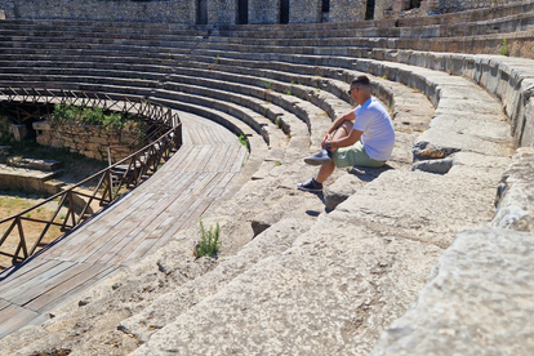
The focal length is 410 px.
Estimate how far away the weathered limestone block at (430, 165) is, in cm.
302.5
